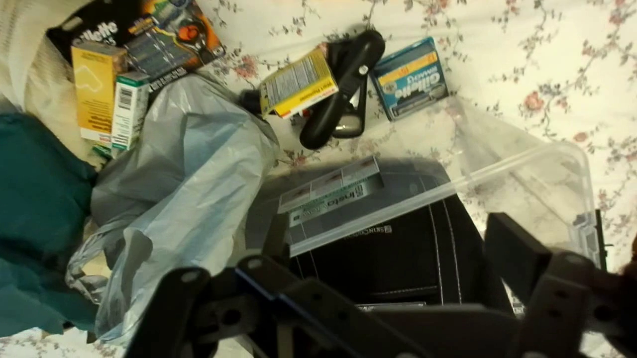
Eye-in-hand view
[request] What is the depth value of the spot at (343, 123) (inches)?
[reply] Approximately 22.1 in.
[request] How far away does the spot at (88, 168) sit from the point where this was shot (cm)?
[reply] Approximately 56.4 cm.
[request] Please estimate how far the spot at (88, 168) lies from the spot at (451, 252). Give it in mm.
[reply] Approximately 560 mm.
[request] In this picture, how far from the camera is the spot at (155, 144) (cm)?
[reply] Approximately 51.6 cm.
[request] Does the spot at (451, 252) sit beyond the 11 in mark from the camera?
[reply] Yes.
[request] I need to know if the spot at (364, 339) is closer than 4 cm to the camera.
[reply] No.
